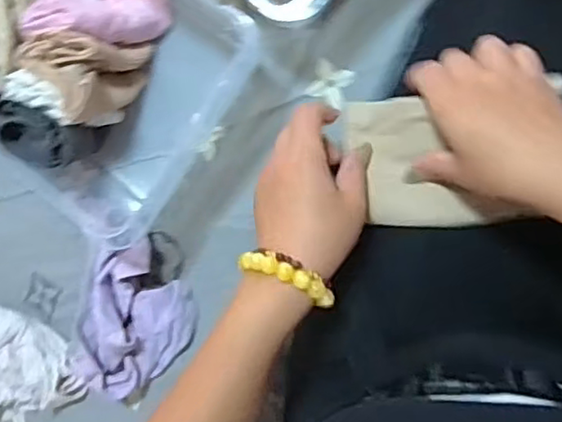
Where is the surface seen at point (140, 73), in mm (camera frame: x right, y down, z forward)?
(-146, -143, 619)

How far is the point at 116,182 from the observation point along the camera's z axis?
0.647 meters

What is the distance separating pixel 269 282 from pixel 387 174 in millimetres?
136

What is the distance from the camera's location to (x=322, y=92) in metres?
0.594

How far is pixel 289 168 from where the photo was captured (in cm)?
44.7

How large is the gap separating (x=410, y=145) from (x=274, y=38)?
0.597 ft

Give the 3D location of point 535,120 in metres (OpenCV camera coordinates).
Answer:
(0.160, -0.061, 0.415)

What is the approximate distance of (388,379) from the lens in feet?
1.579

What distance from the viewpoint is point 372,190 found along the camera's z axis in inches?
19.81

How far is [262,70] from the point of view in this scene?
60.1 cm

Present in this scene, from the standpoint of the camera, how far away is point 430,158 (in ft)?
1.557

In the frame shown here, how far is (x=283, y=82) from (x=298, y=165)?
0.580ft

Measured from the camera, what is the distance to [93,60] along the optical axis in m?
0.528

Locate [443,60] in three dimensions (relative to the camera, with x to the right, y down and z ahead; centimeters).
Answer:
(11.8, -11.4, 46.6)

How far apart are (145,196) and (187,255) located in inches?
2.94

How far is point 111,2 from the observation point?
594 mm
